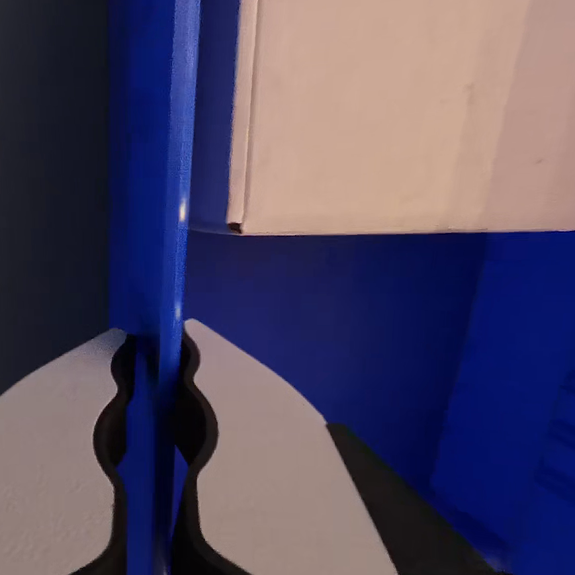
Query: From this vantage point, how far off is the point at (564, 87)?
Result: 21.2cm.
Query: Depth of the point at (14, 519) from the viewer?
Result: 6.4cm.
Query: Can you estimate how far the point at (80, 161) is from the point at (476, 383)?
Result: 21.7cm.
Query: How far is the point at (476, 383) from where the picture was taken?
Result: 29.2cm.
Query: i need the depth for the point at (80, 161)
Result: 18.2cm.
